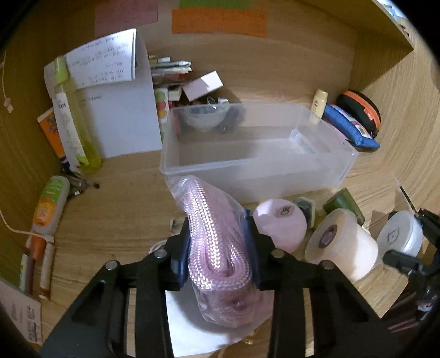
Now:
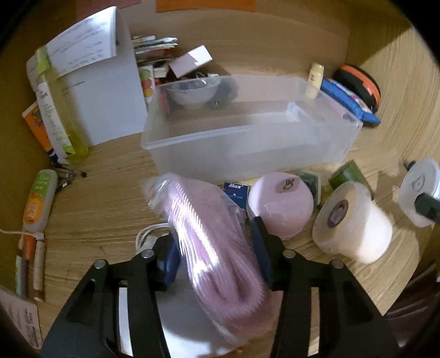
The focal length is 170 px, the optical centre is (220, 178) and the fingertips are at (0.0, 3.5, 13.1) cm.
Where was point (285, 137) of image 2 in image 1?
[286, 164]
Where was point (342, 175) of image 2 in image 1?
[336, 201]
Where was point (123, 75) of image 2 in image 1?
[140, 97]
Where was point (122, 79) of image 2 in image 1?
[139, 100]
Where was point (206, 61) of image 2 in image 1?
[217, 87]
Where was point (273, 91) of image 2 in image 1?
[278, 118]
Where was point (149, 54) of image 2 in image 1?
[165, 77]
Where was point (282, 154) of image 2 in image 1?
[282, 181]
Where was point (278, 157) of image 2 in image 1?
[279, 184]
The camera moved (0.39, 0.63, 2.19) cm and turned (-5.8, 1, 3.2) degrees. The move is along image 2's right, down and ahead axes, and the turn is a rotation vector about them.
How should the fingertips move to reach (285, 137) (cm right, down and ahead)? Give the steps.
Match in image 1: (286, 164)
Lens distortion: small
Without the rotation = (286, 164) rotated by (5.8, -1, -3.2) degrees = (282, 143)
Shift in y = 143 − 137 = 6 px, too small to triangulate
Depth by eye ≈ 15.2 cm
Right of the camera ≈ 6.3 cm
Down from the camera ≈ -4.0 cm
Offset = (right, down, depth) − fingertips = (6.3, -4.0, 15.2) − (0.0, 3.5, 13.1) = (6.3, -7.5, 2.1) cm
Between the fingers? no
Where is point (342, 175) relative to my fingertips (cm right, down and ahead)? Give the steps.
Match in image 1: (336, 201)
Lens distortion: too large to triangulate
Depth by eye ≈ 15.2 cm
Right of the camera ≈ 13.5 cm
Down from the camera ≈ -0.4 cm
Offset = (right, down, depth) − fingertips = (13.5, -0.4, 15.2) − (0.0, 3.5, 13.1) = (13.5, -3.9, 2.1) cm
Between the fingers? no
